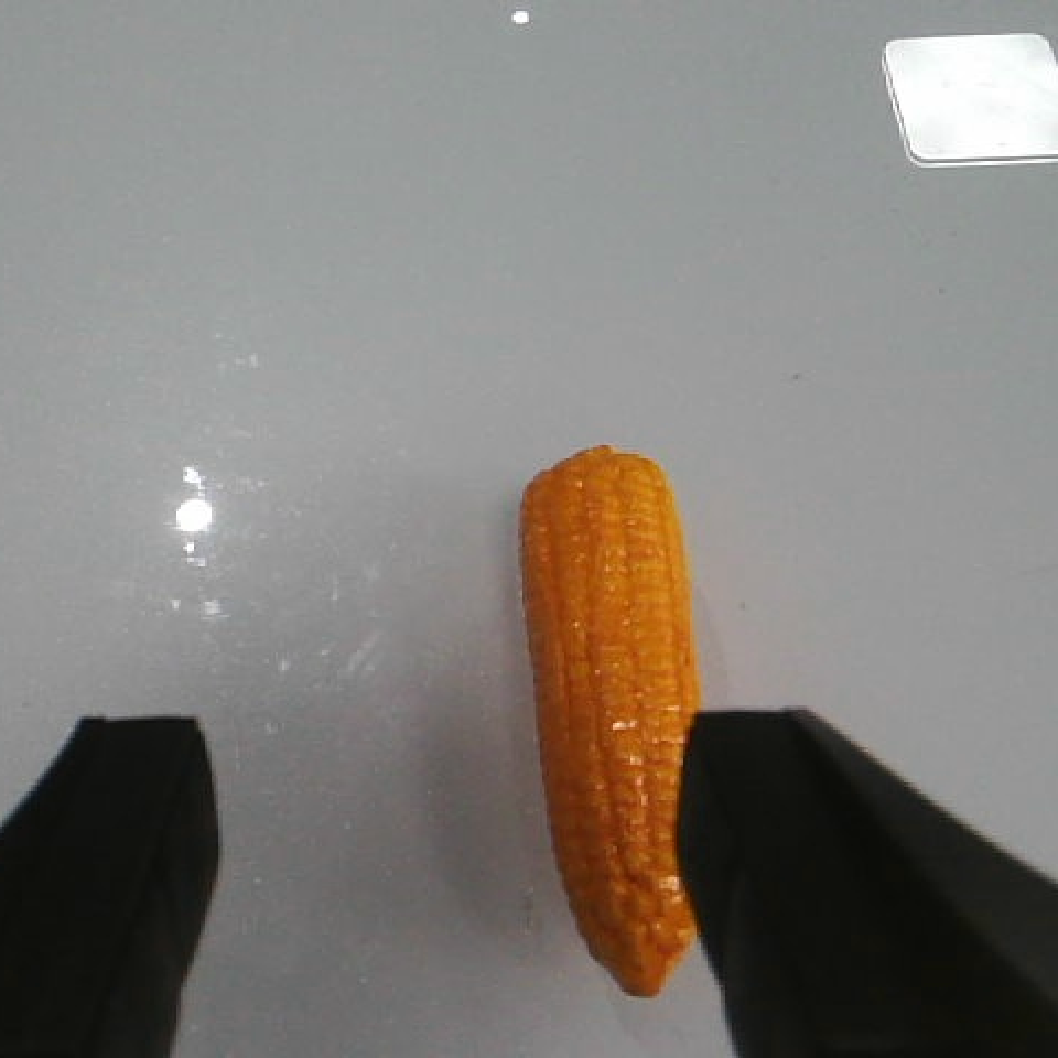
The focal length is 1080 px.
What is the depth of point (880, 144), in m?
0.403
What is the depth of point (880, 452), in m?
0.340
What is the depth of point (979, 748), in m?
0.293
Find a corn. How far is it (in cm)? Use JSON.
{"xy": [600, 530], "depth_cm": 28.0}
